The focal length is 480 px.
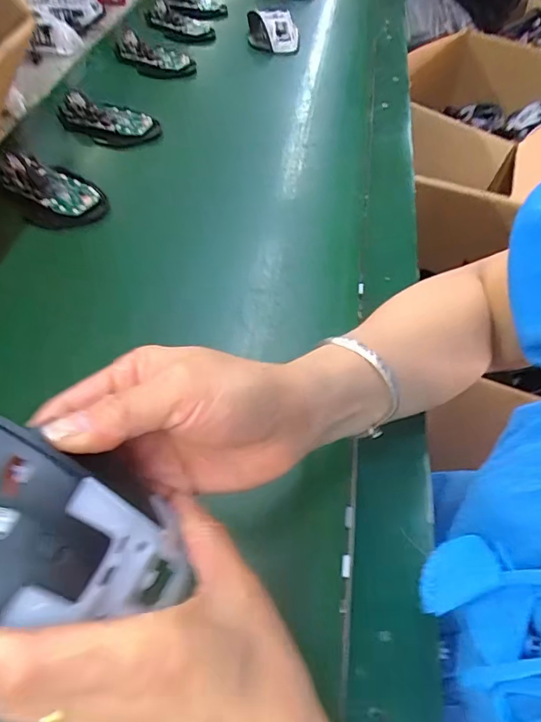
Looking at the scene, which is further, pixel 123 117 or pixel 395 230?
pixel 395 230

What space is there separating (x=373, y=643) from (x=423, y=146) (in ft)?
3.191

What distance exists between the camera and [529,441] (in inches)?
9.14

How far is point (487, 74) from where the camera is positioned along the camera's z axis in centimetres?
131.6

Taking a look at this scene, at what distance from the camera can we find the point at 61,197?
17.88 inches

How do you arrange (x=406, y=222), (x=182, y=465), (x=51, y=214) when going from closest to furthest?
(x=182, y=465), (x=51, y=214), (x=406, y=222)

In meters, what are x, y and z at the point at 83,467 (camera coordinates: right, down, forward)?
(-0.070, 0.040, 0.180)

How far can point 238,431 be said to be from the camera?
20.7cm

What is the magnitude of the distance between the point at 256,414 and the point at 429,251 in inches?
27.24

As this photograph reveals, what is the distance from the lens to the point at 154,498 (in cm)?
20.3

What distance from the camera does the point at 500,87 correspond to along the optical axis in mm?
1336

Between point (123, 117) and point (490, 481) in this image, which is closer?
point (490, 481)

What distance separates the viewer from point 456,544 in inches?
9.59

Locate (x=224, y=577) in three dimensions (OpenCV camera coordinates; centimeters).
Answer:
(-1.9, 9.1, 20.1)

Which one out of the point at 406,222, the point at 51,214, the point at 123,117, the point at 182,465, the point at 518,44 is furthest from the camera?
the point at 518,44

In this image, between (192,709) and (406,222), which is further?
(406,222)

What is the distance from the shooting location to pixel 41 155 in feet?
1.805

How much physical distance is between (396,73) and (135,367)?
66.8cm

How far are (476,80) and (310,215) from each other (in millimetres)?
918

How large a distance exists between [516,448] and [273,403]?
130 millimetres

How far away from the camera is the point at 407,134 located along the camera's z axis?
0.622 meters

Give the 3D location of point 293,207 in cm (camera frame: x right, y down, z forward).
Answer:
(3.7, -24.7, 76.9)

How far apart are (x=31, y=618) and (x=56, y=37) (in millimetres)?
740
